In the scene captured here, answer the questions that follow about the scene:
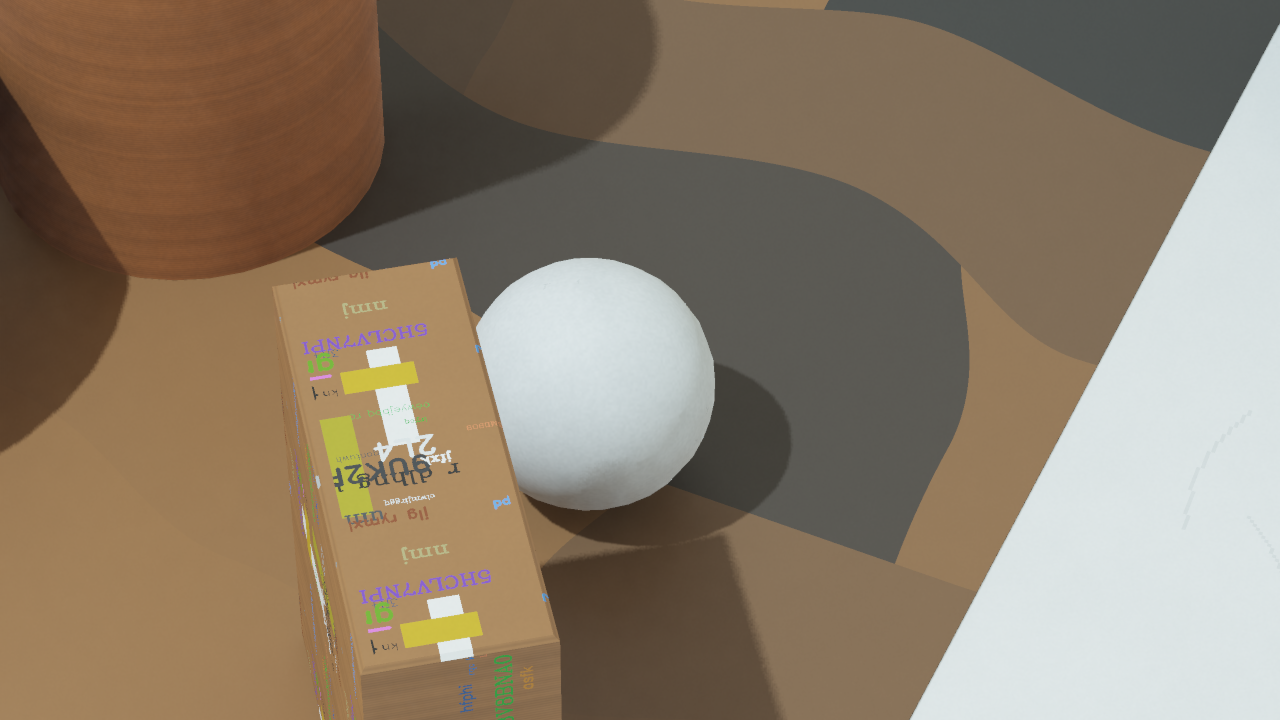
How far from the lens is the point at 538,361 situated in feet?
2.404

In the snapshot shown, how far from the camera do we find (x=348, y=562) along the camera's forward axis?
64.2 centimetres

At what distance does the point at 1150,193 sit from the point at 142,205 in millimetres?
184

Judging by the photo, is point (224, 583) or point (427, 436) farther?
point (224, 583)

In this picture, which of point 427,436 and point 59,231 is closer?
point 427,436

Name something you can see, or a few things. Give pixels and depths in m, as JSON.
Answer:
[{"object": "box", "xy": [408, 506], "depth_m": 0.649}]

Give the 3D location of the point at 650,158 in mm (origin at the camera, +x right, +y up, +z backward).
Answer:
(2, 37, -820)

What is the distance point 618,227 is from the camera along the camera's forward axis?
0.808 meters

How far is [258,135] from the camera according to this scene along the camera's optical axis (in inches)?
30.62

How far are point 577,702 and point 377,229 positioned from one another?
0.380 ft

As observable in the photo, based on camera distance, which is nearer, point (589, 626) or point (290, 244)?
point (589, 626)

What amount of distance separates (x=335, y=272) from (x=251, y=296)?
0.052 ft

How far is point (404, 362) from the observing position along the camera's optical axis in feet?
2.194

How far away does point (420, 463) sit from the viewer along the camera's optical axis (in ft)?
2.148

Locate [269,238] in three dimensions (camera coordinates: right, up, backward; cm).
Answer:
(-6.7, 2.2, -79.7)

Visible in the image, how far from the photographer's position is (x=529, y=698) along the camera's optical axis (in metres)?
0.641

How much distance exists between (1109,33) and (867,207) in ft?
0.219

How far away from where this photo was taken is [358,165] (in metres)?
0.806
